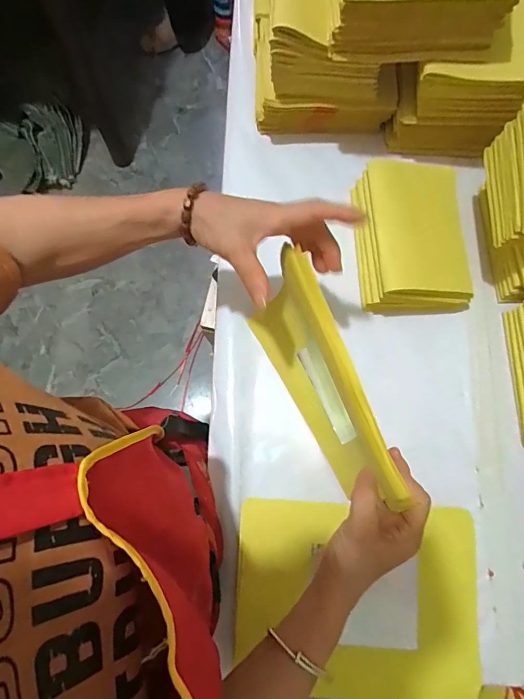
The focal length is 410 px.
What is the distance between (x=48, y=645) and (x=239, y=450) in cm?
29.6

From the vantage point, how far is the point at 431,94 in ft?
1.504

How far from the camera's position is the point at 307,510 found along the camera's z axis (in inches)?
16.26

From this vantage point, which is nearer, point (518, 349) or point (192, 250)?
point (518, 349)

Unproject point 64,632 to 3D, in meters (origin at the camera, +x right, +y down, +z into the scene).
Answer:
(-0.085, 0.122, 0.178)

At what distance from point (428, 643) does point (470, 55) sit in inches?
22.78

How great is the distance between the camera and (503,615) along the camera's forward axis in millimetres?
425

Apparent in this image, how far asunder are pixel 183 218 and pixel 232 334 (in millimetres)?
176

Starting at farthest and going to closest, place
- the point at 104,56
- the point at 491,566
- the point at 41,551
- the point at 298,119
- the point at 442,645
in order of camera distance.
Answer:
1. the point at 104,56
2. the point at 298,119
3. the point at 491,566
4. the point at 442,645
5. the point at 41,551

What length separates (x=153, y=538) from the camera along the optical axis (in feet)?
0.791

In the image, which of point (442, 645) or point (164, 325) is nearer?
point (442, 645)

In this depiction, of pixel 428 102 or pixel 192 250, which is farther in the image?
pixel 192 250

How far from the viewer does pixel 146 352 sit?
141.1cm

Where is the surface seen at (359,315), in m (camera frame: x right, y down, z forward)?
(0.119, -0.041, 0.502)

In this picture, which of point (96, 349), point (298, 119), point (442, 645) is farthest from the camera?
point (96, 349)

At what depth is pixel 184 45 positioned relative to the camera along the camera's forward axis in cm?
181.2

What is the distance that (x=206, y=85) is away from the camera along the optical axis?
1.693 meters

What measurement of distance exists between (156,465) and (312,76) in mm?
439

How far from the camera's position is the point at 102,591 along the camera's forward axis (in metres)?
0.197

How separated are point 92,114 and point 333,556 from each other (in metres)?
2.365

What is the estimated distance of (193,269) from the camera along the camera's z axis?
5.170ft

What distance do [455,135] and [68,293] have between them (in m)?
1.335

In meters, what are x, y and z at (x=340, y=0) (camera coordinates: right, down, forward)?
(0.070, -0.311, 0.368)
